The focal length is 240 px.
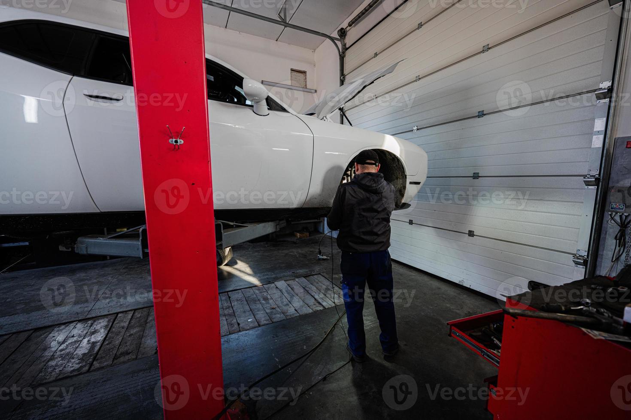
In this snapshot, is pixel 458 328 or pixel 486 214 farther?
pixel 486 214

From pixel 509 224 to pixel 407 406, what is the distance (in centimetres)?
220

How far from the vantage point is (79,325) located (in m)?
2.12

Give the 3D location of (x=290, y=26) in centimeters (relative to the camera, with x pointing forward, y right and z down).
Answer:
(506, -53, -386)

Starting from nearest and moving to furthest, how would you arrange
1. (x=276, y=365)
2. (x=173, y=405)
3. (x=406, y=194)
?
(x=173, y=405) → (x=276, y=365) → (x=406, y=194)

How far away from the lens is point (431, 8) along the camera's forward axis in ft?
10.5

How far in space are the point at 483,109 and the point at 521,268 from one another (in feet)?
5.90

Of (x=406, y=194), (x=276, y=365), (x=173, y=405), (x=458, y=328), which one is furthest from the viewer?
(x=406, y=194)

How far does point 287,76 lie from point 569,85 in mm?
5354

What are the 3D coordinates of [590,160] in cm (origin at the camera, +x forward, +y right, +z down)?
(202, 231, -41)

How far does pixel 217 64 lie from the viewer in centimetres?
198

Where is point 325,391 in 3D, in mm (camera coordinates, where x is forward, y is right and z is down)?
(1454, 61, 1101)

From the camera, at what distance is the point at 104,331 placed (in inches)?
80.3

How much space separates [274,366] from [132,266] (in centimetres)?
325

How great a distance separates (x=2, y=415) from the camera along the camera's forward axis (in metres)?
1.30

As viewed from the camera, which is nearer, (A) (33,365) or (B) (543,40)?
(A) (33,365)

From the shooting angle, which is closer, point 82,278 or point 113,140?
point 113,140

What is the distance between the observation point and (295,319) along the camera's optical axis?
7.25 feet

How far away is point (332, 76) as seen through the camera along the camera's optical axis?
552cm

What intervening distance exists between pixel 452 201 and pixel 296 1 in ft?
14.8

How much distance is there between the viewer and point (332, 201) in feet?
7.73

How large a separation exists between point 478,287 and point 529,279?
516 mm

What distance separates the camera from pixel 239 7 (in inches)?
181
